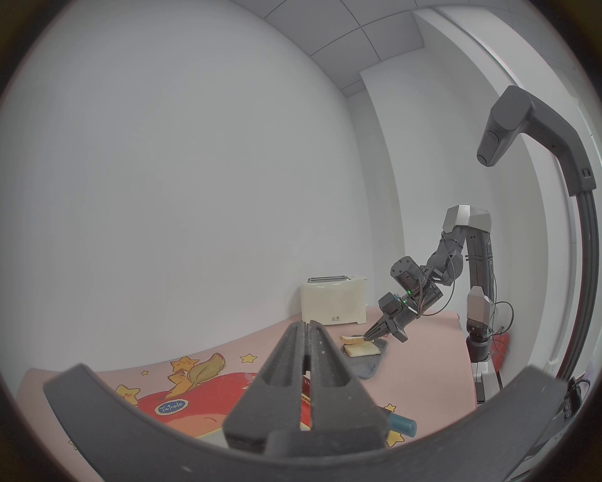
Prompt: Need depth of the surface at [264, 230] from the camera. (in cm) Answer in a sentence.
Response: From where the picture was taken, the surface at [264, 230] is about 58.1 cm away.

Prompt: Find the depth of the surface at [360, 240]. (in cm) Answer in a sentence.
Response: The distance between the lens and the surface at [360, 240] is 124.4 cm.

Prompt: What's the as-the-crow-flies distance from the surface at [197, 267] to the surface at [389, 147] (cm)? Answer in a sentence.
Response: The actual distance between the surface at [197, 267] and the surface at [389, 147] is close to 166.7 cm.

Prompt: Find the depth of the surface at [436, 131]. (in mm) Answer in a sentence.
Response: The camera is separated from the surface at [436, 131] by 987 mm.

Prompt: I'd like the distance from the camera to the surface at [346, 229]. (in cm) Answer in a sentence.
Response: The camera is separated from the surface at [346, 229] by 107.8 cm.

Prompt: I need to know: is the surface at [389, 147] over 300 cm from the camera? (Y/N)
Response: N

